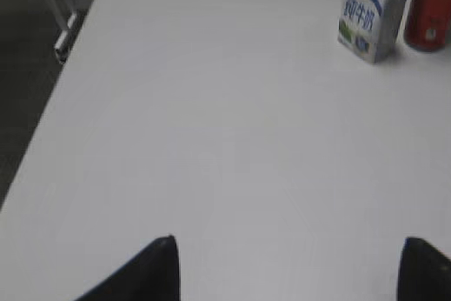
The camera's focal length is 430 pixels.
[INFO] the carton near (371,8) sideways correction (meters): right 0.094
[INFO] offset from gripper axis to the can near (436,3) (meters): right 0.167 / up 0.064
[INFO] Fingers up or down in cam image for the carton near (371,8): up
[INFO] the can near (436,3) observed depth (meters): 0.472
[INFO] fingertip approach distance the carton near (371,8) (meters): 0.391
